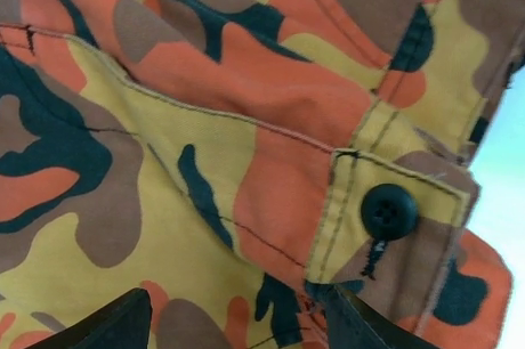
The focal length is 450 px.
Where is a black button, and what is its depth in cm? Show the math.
Pixel: (387, 210)
Edge pixels: (361, 212), (417, 212)
Size in the image = 417 - 361 = 56 px
Physical size ≈ 1.7 cm
Distance from the camera = focal length · physical size / size in the image = 450 · 1.7 / 56 = 13.7 cm
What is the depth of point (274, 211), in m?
0.164
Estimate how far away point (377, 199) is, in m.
0.141
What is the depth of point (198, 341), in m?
0.208
